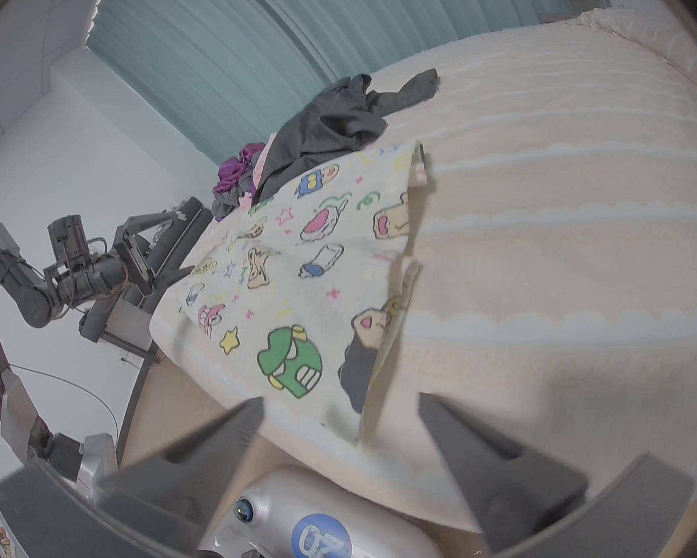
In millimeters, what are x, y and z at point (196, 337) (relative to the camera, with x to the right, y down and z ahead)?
(-222, 83, 271)

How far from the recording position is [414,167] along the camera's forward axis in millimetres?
171

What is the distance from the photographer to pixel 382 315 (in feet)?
0.383

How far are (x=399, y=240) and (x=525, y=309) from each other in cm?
8.9

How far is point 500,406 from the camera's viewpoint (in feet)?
0.251

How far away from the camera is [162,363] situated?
1.555 meters

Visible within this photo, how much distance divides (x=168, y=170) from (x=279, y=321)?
2.511 m

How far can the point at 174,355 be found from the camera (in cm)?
31.8

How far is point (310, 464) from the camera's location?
0.104 m

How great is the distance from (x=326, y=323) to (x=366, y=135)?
30.8 cm

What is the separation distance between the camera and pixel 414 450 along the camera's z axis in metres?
0.084

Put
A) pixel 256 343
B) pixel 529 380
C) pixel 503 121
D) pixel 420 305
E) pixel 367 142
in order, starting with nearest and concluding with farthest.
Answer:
1. pixel 529 380
2. pixel 420 305
3. pixel 256 343
4. pixel 503 121
5. pixel 367 142

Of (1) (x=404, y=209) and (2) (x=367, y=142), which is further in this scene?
(2) (x=367, y=142)

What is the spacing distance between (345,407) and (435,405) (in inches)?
1.84

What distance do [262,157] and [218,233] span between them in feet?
0.863

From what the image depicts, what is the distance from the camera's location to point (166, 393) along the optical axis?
4.054 feet

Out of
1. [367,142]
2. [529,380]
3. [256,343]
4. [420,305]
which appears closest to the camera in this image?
[529,380]

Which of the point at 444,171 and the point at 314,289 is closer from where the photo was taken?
the point at 314,289

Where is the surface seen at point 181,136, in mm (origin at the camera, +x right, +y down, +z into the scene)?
(-1692, -1491, 1658)

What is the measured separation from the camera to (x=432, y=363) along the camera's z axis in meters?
0.104

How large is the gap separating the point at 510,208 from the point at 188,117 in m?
2.642

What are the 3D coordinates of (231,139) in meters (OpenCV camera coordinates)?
(-1.106, -1.358, 1.749)

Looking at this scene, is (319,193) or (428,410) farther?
(319,193)
